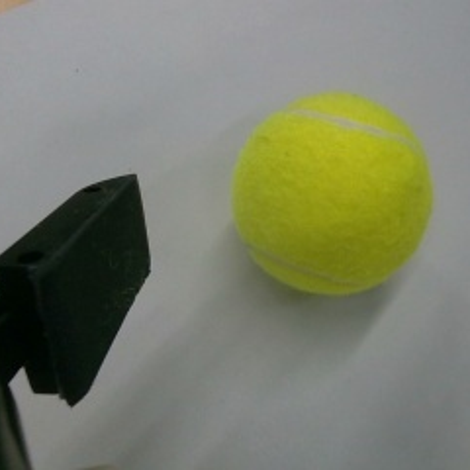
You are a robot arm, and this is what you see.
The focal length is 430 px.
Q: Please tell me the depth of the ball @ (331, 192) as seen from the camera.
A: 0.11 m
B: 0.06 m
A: A
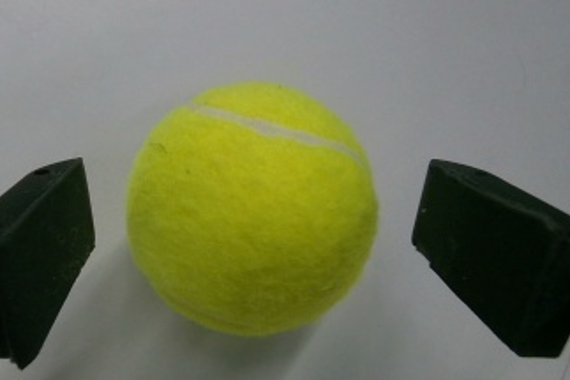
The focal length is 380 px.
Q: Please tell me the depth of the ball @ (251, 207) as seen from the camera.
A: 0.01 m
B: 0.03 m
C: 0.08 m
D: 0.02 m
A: C
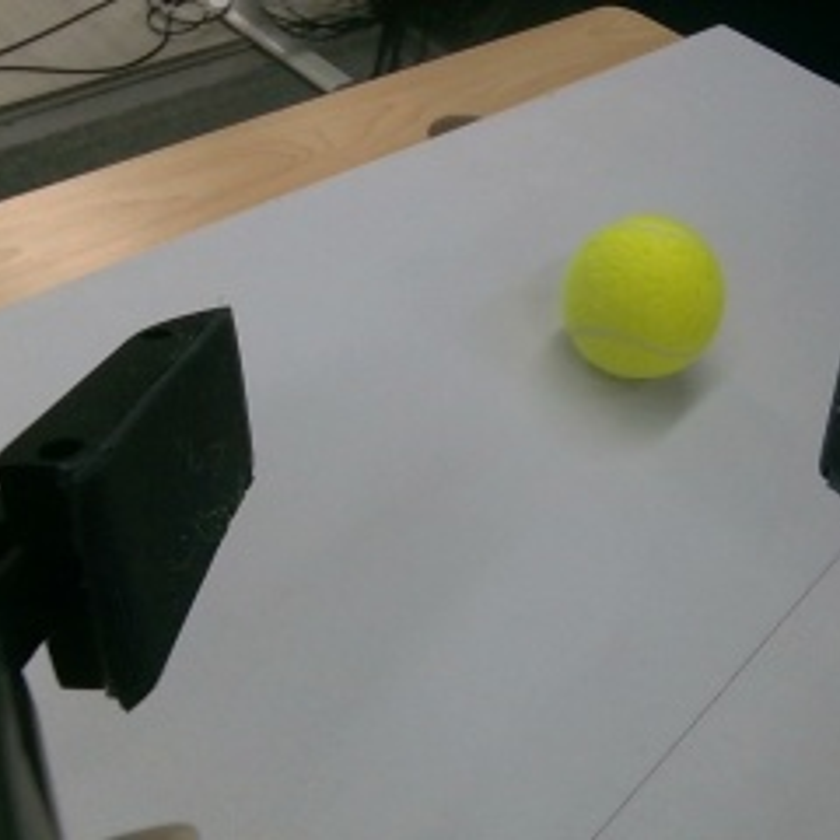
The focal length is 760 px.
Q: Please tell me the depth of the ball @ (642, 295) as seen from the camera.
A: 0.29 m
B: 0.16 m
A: A
